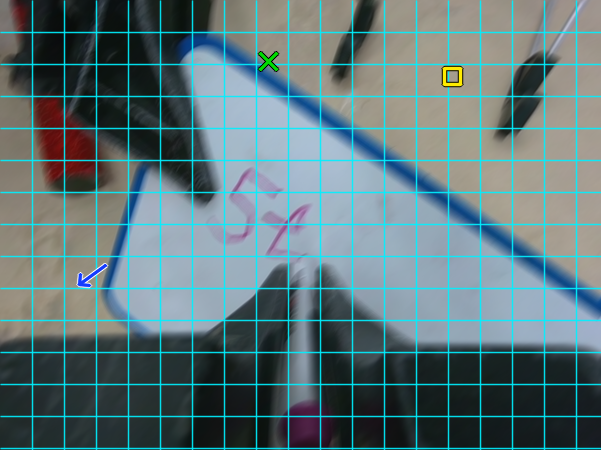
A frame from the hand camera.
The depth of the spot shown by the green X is 34.1 centimetres.
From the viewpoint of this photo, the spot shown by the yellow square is 32.7 centimetres away.
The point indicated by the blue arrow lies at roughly 30.4 centimetres from the camera.
